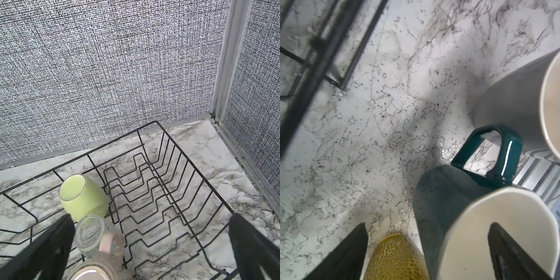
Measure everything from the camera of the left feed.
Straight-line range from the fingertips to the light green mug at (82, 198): 26 centimetres.
